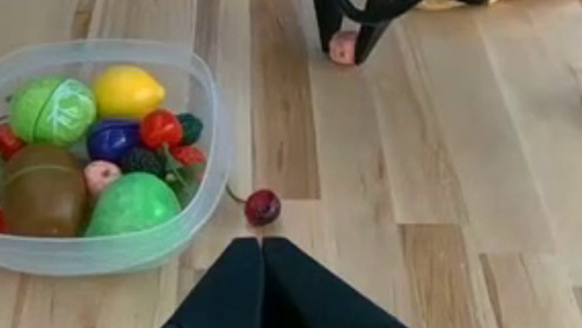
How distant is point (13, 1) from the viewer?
54.1 centimetres

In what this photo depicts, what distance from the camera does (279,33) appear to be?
52.2 cm

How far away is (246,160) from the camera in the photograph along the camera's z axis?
438mm

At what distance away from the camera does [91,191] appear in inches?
14.94

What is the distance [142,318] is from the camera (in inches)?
14.28

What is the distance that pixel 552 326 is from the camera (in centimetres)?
37.4

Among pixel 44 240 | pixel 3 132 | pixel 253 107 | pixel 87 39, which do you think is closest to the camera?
pixel 44 240

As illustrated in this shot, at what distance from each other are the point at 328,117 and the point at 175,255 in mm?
149

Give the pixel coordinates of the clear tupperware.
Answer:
[72,242]

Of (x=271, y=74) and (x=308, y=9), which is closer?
(x=271, y=74)

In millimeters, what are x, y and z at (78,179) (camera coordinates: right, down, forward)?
(-125, 9, 377)

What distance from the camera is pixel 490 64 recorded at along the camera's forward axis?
1.661ft

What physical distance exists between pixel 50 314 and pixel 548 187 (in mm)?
309

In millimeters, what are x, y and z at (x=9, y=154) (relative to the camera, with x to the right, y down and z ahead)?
(-178, -6, 399)

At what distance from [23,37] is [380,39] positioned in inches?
11.13

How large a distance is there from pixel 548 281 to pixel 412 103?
0.492 ft

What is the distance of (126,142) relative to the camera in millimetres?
390

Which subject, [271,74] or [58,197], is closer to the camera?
[58,197]
